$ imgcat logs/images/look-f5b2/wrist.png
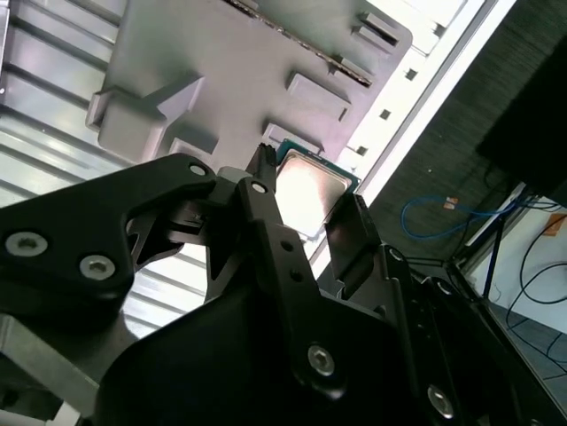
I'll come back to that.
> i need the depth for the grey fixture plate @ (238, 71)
29.9 cm
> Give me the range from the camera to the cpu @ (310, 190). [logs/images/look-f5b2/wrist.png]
14.8 cm
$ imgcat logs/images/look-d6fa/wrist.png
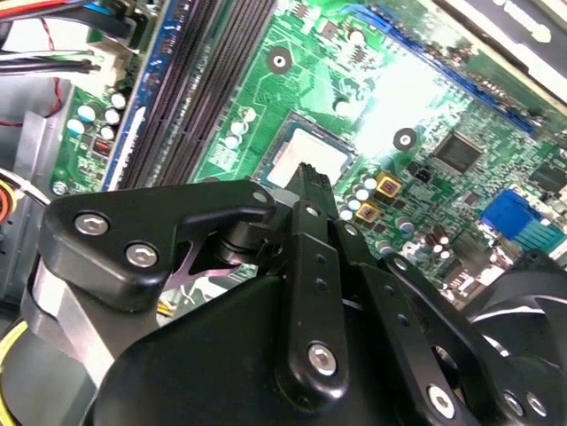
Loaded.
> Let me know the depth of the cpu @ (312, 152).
18.2 cm
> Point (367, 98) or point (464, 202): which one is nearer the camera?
point (367, 98)
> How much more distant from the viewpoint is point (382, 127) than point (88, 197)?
10.2 cm
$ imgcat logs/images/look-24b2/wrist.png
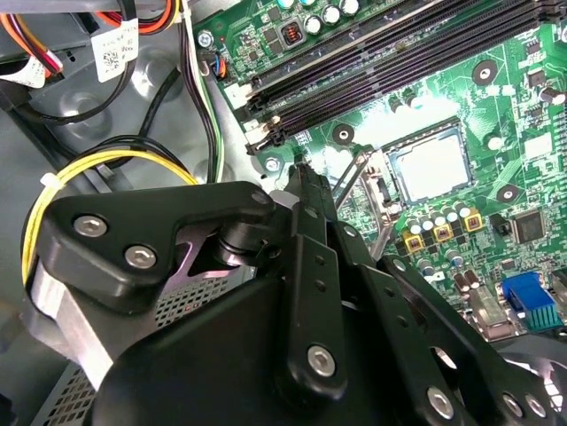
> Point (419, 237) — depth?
21.9 cm
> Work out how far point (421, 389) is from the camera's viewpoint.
6.6 cm
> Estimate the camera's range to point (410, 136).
19.2 cm
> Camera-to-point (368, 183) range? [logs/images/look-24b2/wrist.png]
20.7 cm
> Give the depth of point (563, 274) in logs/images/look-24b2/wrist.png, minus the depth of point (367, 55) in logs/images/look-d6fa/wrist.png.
7.0 cm
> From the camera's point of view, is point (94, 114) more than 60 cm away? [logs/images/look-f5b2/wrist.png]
no
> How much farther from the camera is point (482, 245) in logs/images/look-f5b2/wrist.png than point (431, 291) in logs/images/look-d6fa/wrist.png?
114.7 cm
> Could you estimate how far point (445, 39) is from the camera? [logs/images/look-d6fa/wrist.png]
11.1 cm
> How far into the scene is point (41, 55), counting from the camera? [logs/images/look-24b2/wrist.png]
12.1 cm
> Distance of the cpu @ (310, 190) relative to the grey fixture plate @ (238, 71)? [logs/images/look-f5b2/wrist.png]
19.4 cm
